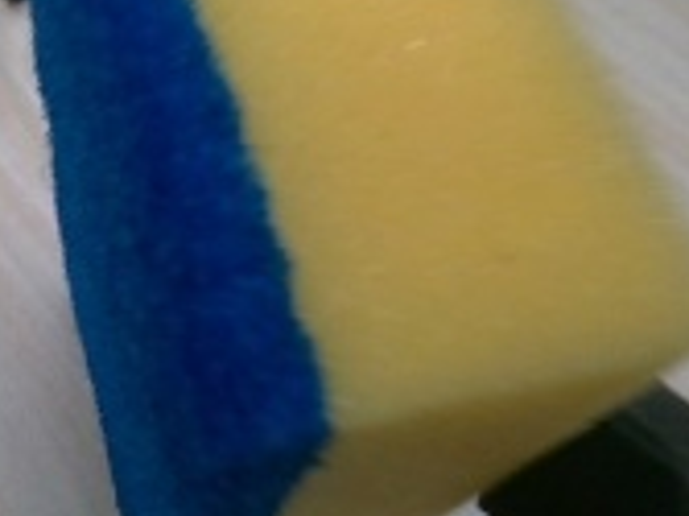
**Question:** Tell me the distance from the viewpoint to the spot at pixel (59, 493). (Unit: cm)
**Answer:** 15.0 centimeters

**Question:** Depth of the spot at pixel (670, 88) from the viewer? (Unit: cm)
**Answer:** 21.7 centimeters

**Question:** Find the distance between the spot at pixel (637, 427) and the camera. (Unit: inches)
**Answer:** 3.2 inches

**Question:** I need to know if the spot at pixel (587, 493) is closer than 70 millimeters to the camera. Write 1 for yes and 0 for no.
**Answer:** 0

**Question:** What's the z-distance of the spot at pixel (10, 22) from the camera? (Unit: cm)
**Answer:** 19.3 centimeters

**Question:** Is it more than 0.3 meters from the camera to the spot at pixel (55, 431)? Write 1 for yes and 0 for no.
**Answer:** 0

